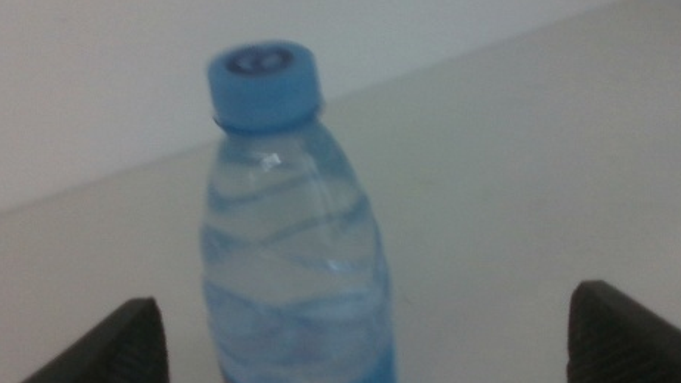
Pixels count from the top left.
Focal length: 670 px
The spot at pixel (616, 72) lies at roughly 0.589 m from the camera.
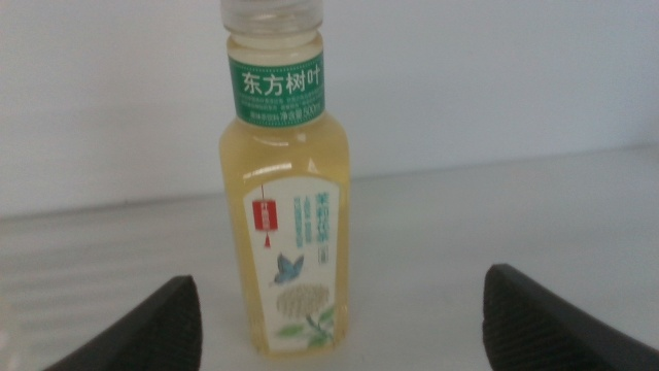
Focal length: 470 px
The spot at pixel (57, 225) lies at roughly 0.396 m from the camera.
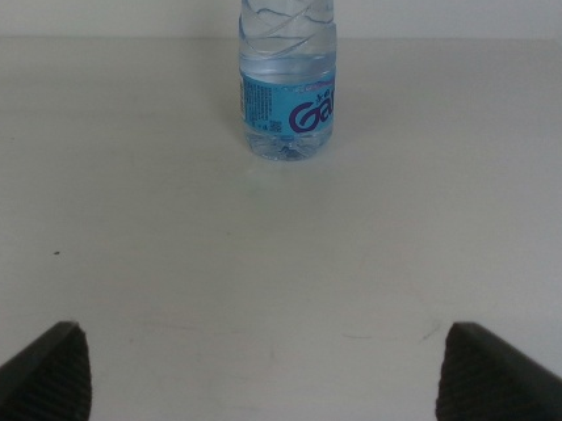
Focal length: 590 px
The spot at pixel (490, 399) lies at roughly 0.101 m from the camera.
